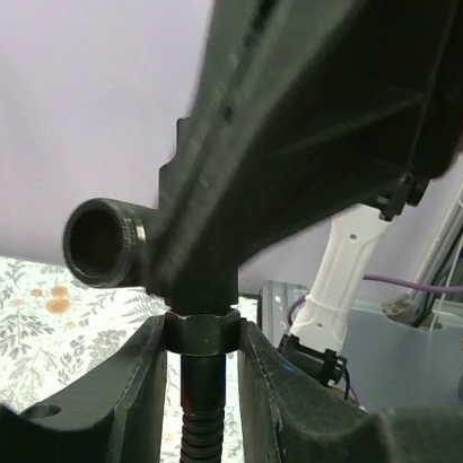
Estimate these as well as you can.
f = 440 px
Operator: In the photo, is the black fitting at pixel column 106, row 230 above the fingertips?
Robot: yes
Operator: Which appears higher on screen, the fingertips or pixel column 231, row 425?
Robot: the fingertips
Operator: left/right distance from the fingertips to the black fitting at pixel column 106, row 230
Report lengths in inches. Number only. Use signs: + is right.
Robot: -0.9
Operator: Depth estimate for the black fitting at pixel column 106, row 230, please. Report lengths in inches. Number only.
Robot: 4.3
